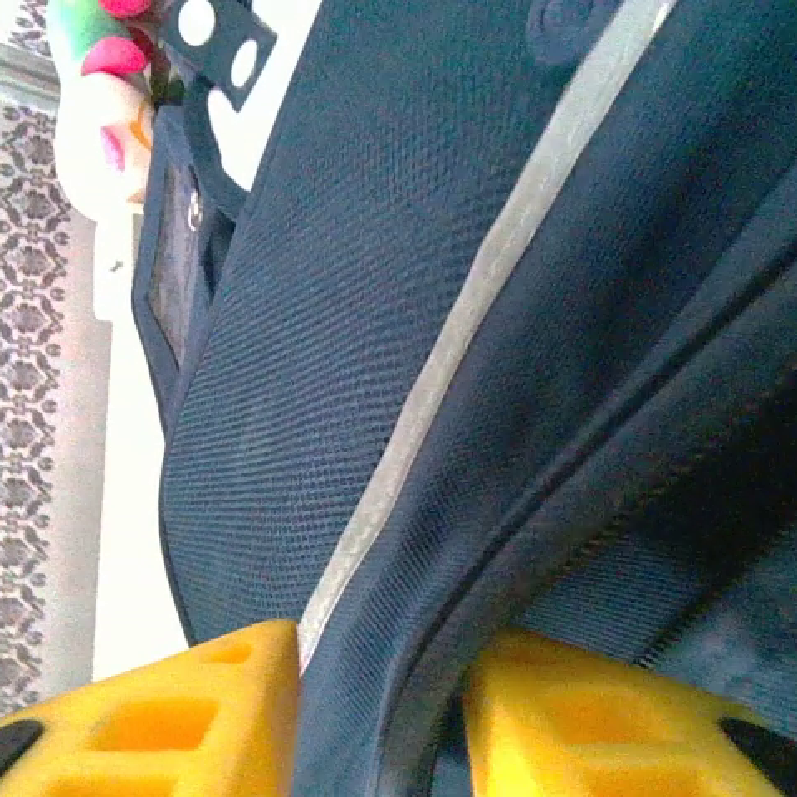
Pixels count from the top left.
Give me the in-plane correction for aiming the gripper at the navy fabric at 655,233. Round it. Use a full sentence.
Aligning the claw with the navy fabric at 655,233 in the gripper's own frame takes 3 cm to the right and 6 cm up.
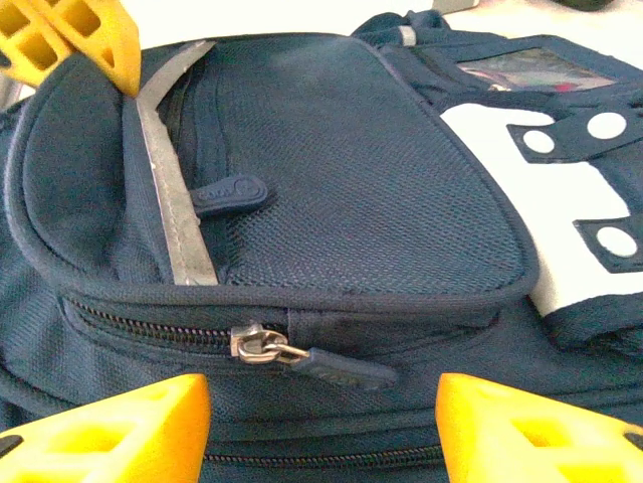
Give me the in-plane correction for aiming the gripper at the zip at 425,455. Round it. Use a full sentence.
Aligning the claw with the zip at 425,455 in the gripper's own frame takes 3 cm to the right and 4 cm down.
